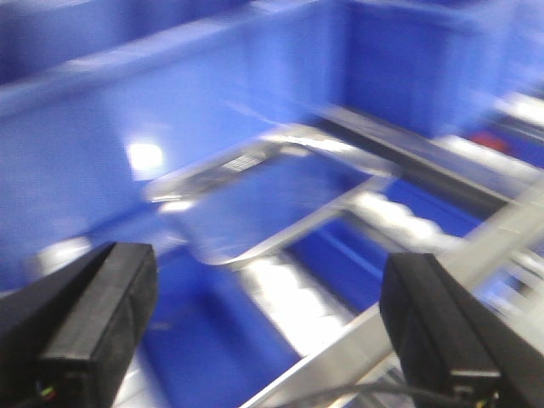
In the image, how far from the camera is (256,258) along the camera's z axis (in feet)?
1.301

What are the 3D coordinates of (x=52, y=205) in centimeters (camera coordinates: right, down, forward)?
(-21.6, 2.1, 43.4)

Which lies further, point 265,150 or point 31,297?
point 265,150

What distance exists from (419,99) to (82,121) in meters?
0.418

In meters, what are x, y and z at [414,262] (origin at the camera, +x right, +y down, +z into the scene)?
(0.040, 0.020, 0.110)

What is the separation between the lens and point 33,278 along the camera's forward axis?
38.5 centimetres

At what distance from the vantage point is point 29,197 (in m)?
0.416

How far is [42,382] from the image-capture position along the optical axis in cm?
7.8

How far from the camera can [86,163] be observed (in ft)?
1.426

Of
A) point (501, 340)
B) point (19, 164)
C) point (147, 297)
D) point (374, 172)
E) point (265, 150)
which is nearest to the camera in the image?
point (501, 340)

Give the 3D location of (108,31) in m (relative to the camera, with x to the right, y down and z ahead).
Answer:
(-0.191, -0.192, 0.526)

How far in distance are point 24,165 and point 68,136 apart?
4.7 cm

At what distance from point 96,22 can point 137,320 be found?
1.669 feet

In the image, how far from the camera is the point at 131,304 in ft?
0.330

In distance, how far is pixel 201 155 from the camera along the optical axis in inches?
20.61

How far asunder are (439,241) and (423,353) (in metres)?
0.386

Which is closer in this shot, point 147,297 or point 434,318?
point 434,318

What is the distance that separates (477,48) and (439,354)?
20.65 inches

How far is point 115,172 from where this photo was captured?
459mm

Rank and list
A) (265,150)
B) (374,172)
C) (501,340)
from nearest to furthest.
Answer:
(501,340)
(374,172)
(265,150)

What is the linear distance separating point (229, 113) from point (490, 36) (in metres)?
0.329

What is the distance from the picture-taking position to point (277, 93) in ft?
1.828

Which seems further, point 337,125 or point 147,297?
point 337,125
